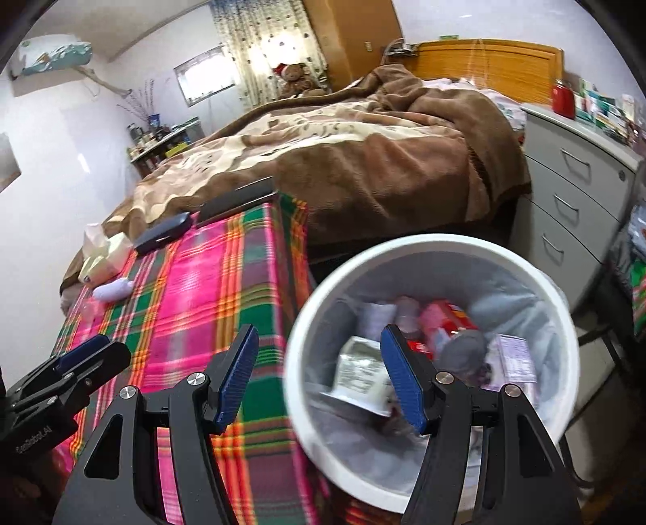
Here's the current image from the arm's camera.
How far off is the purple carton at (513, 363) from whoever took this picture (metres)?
0.139 metres.
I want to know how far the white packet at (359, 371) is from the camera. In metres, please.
0.196 metres.
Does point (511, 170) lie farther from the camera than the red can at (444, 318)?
Yes.
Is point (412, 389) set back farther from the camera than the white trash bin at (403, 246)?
No.
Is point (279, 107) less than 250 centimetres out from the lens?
Yes.
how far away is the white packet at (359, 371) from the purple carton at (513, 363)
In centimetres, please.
13.1 centimetres.
